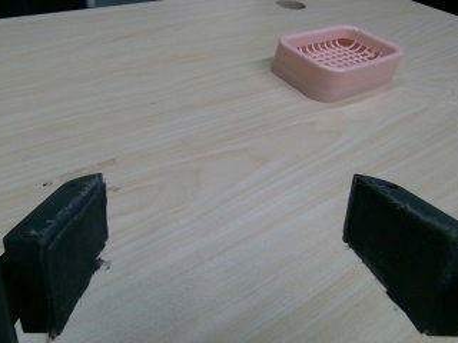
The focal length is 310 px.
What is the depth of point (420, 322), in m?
0.07
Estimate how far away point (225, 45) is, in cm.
37.9
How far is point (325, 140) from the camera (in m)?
0.26
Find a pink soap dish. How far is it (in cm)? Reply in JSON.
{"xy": [345, 70], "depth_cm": 28.4}
